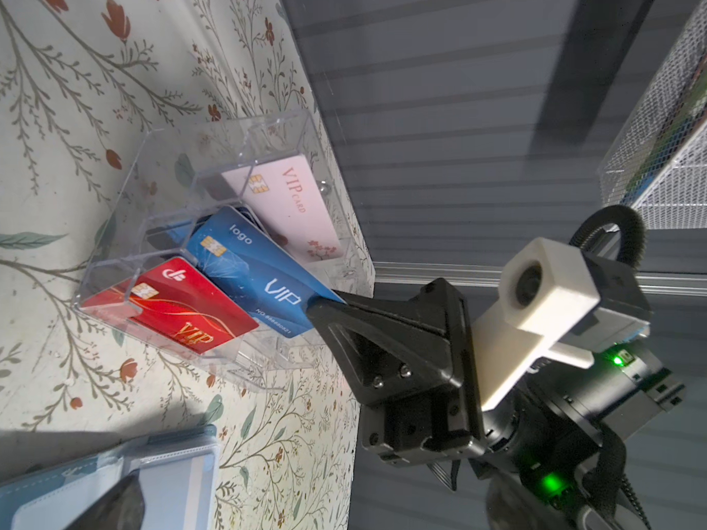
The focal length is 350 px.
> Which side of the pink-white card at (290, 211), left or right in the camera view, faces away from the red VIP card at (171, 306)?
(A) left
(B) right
B
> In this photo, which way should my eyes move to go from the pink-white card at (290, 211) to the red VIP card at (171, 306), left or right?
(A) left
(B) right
A
